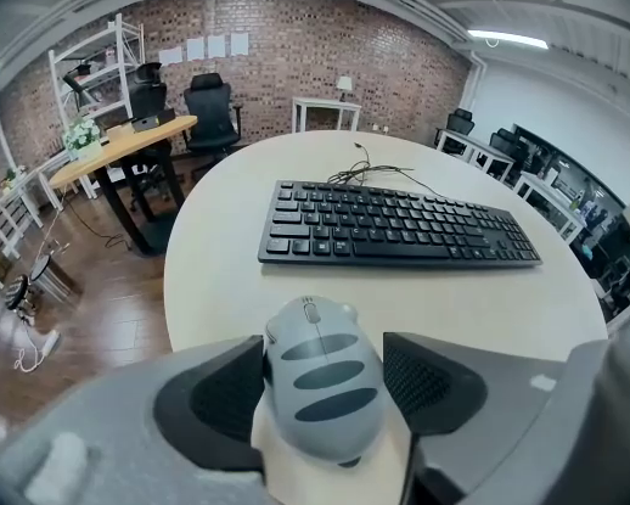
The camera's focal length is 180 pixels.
I'm trying to tell which is farther from the camera, the grey mouse at pixel [320, 372] or the keyboard at pixel [397, 224].
=> The keyboard.
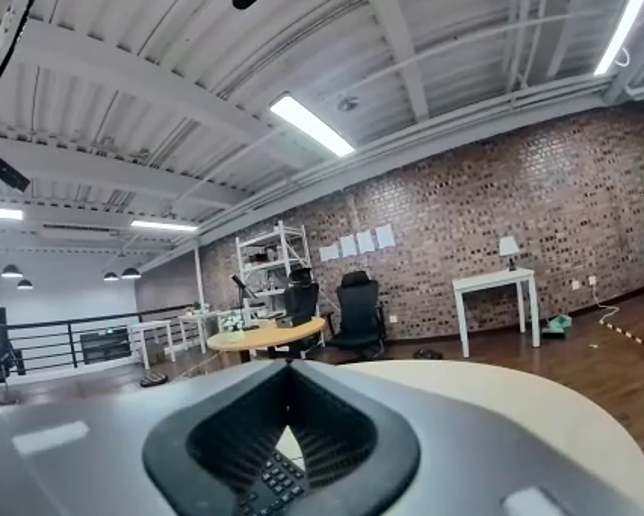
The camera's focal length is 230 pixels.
I'm trying to tell which is farther from the camera, the spot at pixel [277, 47] or the spot at pixel [443, 202].
=> The spot at pixel [443, 202].
